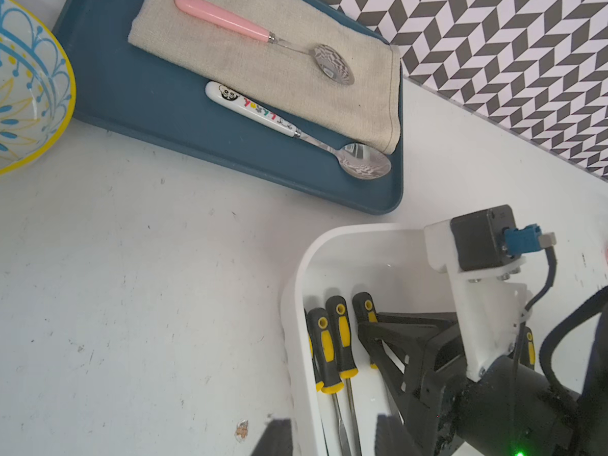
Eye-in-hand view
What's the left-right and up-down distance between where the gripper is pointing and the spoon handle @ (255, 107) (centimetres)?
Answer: 5.0 centimetres left, 3.5 centimetres up
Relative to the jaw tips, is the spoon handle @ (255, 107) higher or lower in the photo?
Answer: higher
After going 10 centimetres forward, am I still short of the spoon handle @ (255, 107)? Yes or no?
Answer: yes
